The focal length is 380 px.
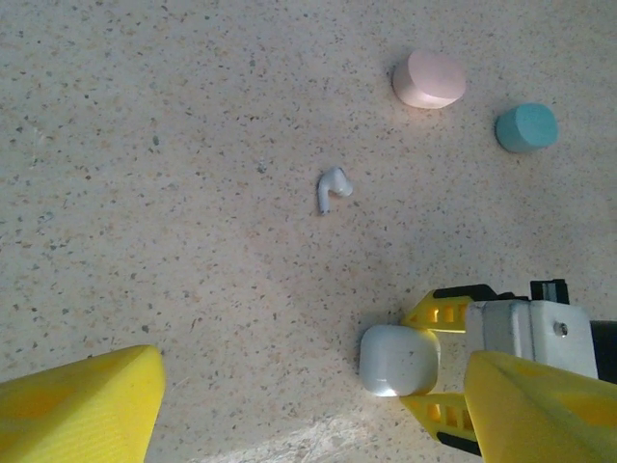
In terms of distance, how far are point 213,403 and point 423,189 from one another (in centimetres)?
21.2

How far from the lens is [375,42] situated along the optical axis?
0.298 m

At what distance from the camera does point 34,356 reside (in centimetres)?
17.7

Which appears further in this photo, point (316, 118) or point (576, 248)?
point (576, 248)

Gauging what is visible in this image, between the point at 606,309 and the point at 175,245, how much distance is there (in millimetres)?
417

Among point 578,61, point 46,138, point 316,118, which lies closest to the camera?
point 46,138

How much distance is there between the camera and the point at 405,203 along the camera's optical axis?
0.287m

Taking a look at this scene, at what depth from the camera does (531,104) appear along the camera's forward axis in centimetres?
33.2

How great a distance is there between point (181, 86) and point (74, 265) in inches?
4.71

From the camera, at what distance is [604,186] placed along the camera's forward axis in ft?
1.339

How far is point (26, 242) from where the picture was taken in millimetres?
183

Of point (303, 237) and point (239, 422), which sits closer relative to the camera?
point (239, 422)

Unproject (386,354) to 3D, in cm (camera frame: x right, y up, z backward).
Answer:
(5.0, -7.9, -23.9)

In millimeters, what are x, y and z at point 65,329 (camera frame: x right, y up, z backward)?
(-121, -49, -184)

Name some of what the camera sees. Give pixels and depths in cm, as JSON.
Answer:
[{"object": "pink pebble-like case", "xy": [429, 79], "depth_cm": 28.3}]

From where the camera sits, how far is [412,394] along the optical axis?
0.242 metres

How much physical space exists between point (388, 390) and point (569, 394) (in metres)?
0.185

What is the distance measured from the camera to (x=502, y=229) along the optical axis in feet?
1.076
